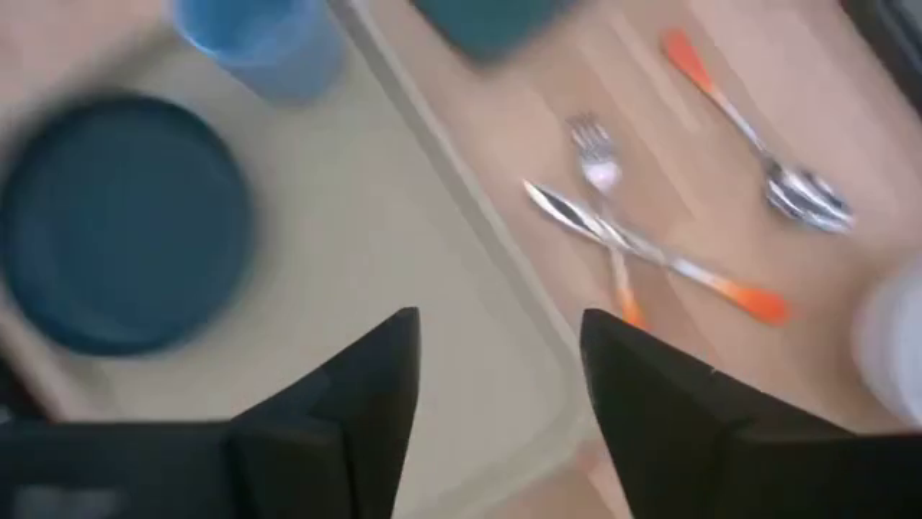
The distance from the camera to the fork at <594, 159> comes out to 368 mm.
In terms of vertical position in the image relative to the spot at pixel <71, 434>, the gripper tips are further up.
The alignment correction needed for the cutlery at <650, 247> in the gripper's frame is 139 mm to the right and 65 mm down.
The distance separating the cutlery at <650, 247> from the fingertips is 291 mm.
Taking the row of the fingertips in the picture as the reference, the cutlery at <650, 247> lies above it.
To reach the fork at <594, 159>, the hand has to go right.
